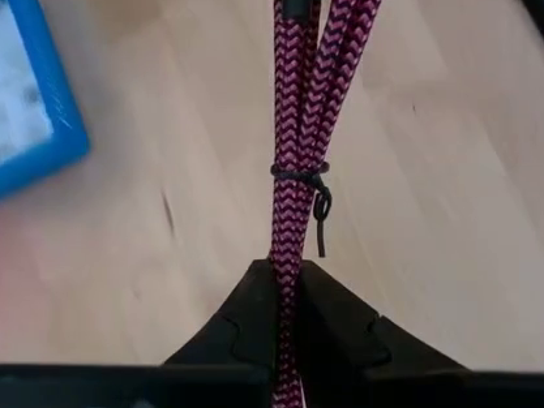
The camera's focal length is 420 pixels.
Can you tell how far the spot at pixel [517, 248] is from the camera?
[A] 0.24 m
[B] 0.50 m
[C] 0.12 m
[A] 0.24 m
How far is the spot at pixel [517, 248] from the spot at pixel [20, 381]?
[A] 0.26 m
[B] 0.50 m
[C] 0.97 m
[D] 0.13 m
[A] 0.26 m
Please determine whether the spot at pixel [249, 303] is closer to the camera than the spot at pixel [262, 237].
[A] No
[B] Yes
[B] Yes
